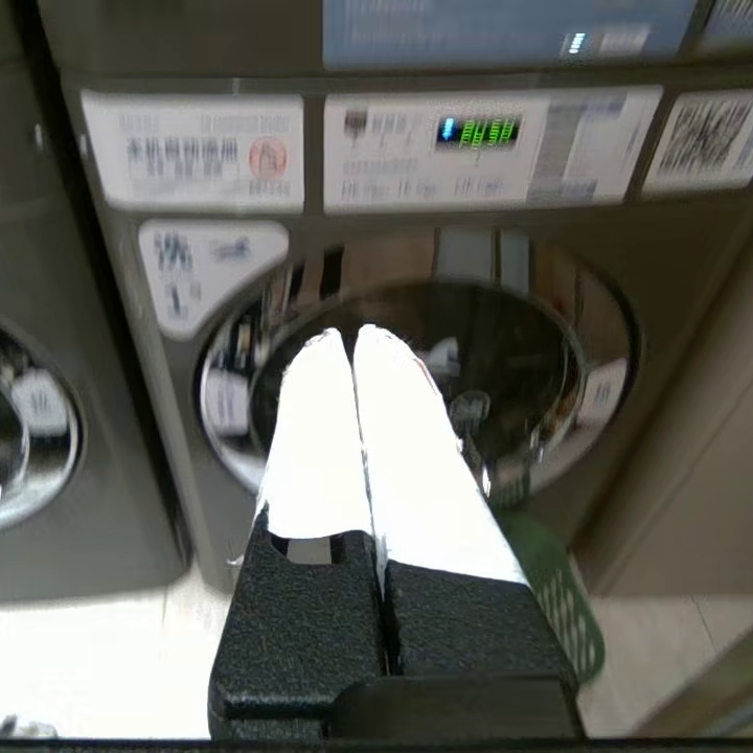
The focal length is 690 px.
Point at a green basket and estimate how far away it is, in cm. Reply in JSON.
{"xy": [540, 552], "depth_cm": 102.1}
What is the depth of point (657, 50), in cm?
52.2
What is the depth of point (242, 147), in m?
0.59
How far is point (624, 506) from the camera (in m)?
1.05
